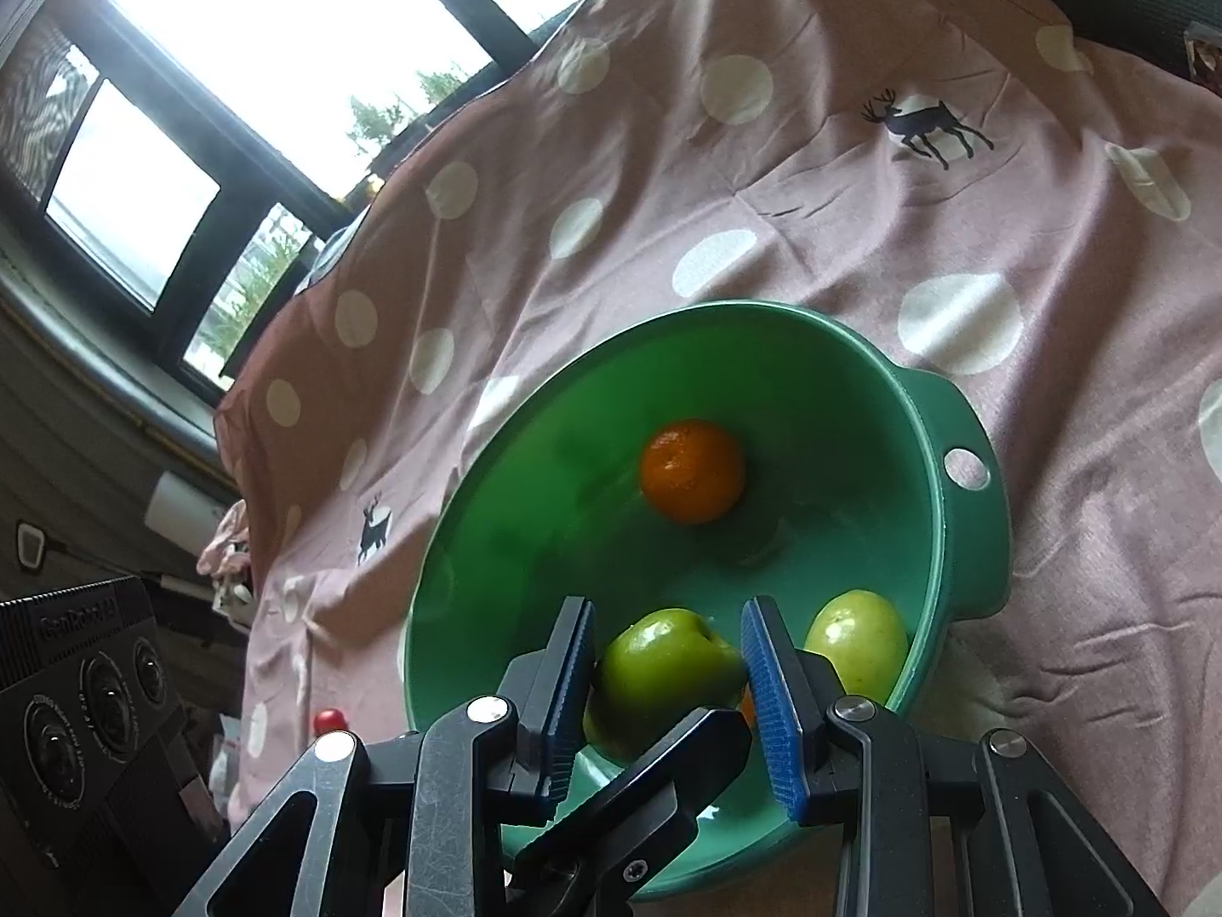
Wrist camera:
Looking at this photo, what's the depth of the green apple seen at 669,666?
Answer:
about 100 millimetres
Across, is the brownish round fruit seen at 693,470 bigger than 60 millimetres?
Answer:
nope
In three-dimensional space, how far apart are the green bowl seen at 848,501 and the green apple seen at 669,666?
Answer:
about 118 millimetres
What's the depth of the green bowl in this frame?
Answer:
about 192 millimetres
